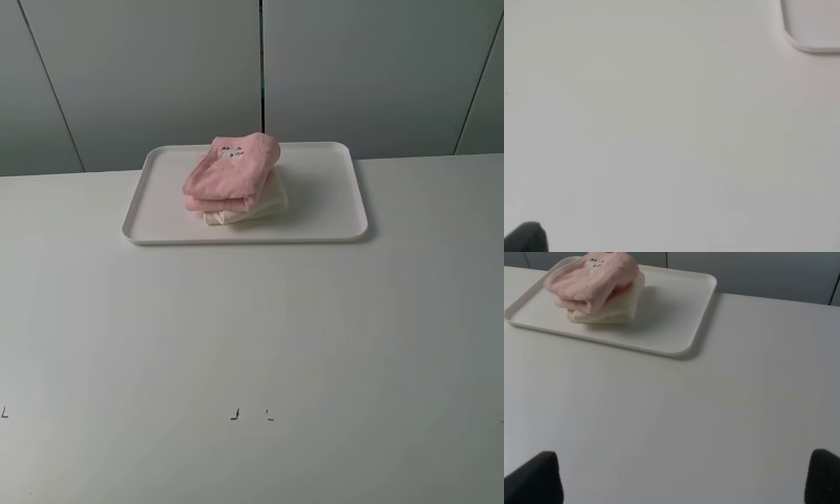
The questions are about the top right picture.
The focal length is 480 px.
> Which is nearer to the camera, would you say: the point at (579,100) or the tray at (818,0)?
the point at (579,100)
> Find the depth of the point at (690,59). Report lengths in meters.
0.509 meters
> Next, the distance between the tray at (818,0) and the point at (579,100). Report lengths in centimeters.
30.8 centimeters
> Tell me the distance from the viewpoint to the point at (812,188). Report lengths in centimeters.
41.5 centimeters
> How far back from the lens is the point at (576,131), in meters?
0.449 meters
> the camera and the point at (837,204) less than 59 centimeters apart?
yes
